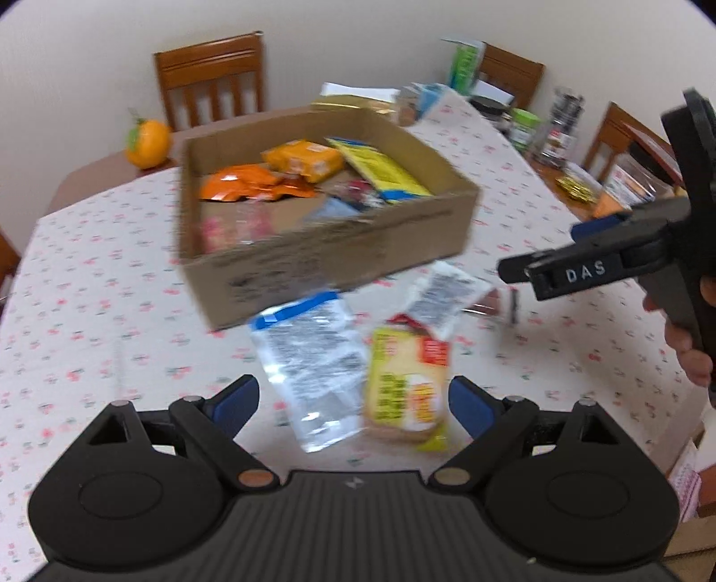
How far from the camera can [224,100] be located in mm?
979

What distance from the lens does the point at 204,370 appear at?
0.230 m

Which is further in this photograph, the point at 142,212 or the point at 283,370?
the point at 142,212

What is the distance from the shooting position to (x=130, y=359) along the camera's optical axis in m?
0.227

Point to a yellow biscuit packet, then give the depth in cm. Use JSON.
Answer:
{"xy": [407, 390], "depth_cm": 20.9}

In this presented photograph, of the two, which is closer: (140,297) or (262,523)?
(262,523)

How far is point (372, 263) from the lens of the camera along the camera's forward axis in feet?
0.894

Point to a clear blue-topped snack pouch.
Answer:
(309, 354)

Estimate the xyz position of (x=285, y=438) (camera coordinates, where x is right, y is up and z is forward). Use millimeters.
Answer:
(-45, -91, 204)

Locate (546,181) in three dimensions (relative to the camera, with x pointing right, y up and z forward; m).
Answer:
(0.320, 0.199, 0.462)

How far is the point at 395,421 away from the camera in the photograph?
0.634 feet

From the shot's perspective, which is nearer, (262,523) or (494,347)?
(262,523)

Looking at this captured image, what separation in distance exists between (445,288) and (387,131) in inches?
9.10

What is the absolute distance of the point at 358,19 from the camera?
94.9 centimetres

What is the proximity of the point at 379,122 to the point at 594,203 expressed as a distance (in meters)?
0.376

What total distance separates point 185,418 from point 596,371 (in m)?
0.314

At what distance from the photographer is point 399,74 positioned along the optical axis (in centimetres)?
119.9

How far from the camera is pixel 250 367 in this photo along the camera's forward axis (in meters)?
0.235

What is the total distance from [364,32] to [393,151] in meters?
1.074
